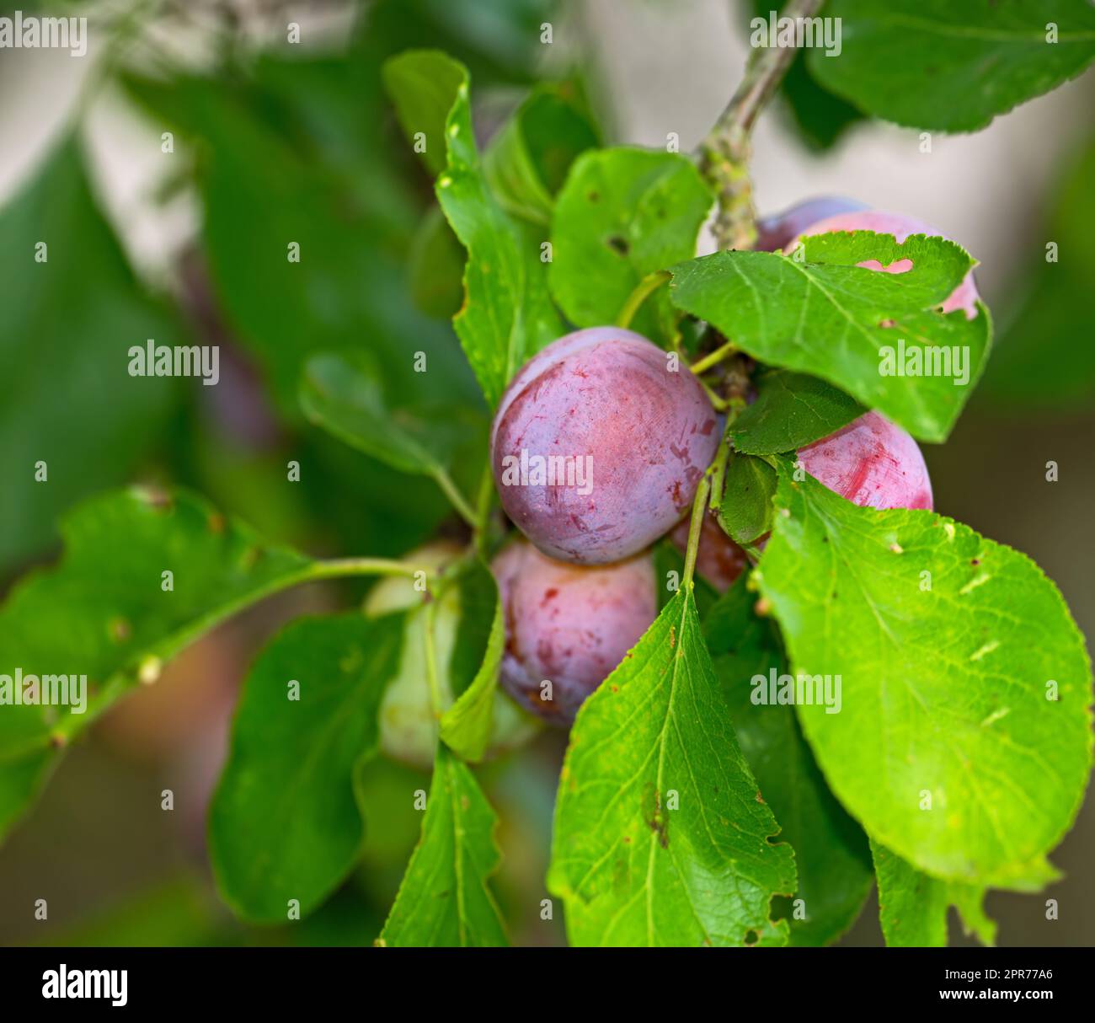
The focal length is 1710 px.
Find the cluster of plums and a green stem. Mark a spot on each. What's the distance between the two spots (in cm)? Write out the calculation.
Cluster of plums: at (639, 484), depth ≈ 28.3 cm
Green stem: at (353, 569), depth ≈ 33.5 cm
Gap in the image plane ≈ 5.6 cm
Depth gap = 33.5 − 28.3 = 5.2 cm
Distance = √(gap in the image plane² + depth gap²) = √(5.6² + 5.2²) = 7.6 cm
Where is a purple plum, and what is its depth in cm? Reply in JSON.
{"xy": [600, 445], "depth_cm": 28.0}
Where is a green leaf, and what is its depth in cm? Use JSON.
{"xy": [788, 774], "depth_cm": 31.3}
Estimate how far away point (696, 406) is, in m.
0.288
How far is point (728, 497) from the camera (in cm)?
28.2
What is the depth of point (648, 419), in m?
0.281
